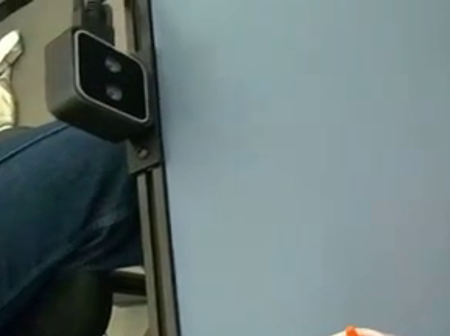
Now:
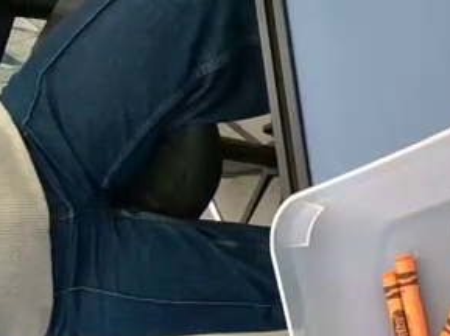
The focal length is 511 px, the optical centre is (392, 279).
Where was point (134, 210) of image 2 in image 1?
out of view
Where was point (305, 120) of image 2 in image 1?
[182, 305]
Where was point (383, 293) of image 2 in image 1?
out of view
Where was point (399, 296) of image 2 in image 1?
out of view
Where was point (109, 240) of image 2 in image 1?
out of view
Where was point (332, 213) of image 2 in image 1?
out of view
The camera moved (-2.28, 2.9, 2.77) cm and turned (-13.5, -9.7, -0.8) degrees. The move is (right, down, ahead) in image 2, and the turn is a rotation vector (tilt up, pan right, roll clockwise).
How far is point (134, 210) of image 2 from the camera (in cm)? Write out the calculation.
Match in image 1: out of view, so can't triangulate
Estimated depth ~ 69.0 cm
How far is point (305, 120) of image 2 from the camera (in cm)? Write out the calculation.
Match in image 1: (182, 305)
Lens distortion: small
Corrected for the turn = (182, 305) rotated by (13.5, 9.7, 0.8) degrees = (276, 183)
Shift in y = 183 - 120 = 63 px
Pixels from centre = 183 - 279 = -96 px
Depth = (focal length * move down - pixels from centre * move ahead) / shift = (511 * 2.9 - (-96) * 2.77) / 63 = (1481.9 - (-265.92)) / 63 = 1747.82 / 63 = 27.7 cm
